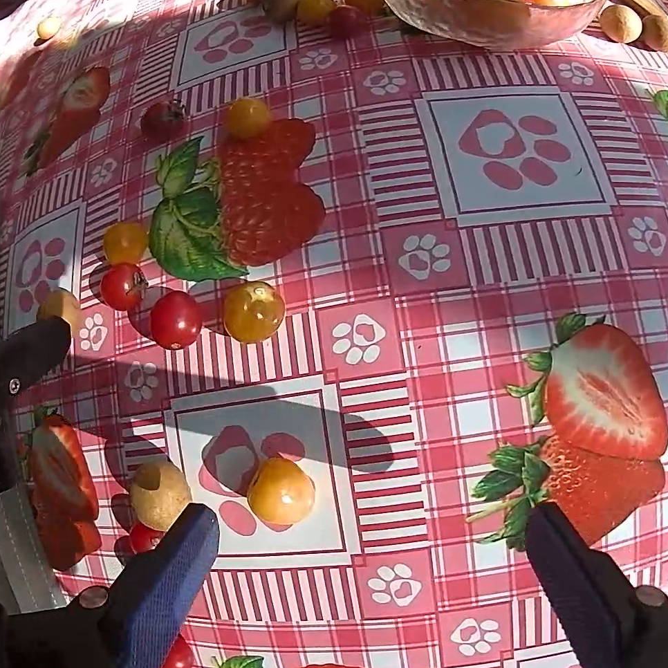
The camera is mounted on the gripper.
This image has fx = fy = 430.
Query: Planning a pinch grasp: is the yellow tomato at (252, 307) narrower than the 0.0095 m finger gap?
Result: no
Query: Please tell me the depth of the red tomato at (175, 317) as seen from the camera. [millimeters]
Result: 151 mm
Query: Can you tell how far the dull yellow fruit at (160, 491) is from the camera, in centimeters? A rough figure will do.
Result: 15 cm
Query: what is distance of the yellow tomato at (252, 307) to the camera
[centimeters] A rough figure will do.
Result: 15 cm
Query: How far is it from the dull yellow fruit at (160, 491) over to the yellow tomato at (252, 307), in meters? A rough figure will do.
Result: 0.08 m
